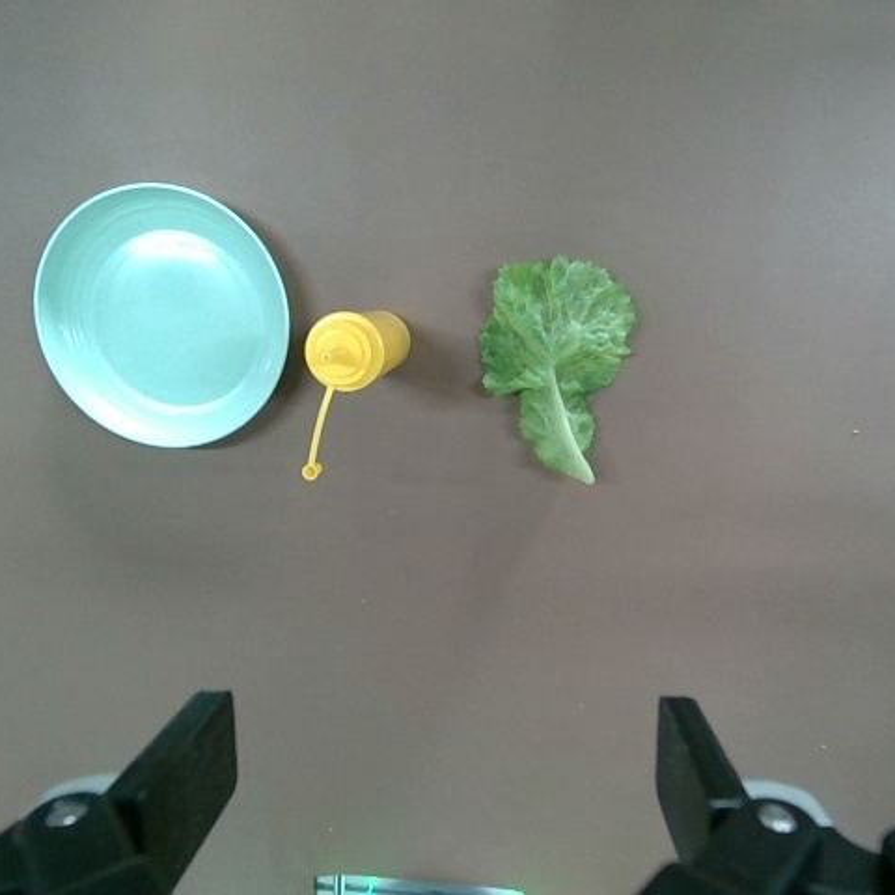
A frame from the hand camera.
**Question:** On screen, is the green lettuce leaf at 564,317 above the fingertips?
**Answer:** Yes.

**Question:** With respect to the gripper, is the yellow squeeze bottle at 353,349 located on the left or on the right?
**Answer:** Left.

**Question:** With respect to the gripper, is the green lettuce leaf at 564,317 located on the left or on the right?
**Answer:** Right.

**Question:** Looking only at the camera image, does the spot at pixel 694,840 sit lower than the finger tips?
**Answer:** Yes.

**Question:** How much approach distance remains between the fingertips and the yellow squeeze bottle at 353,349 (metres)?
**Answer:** 0.270 m.

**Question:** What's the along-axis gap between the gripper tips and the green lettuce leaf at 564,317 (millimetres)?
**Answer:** 400 mm.

